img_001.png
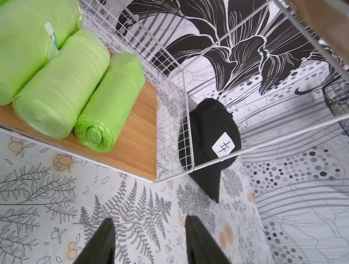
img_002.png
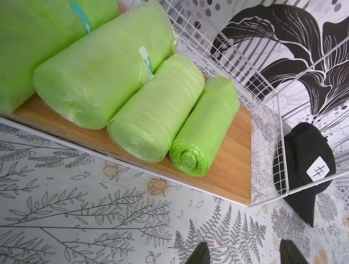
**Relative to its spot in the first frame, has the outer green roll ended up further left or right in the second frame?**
Right

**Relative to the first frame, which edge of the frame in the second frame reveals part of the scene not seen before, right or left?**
Left

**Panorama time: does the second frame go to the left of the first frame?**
Yes

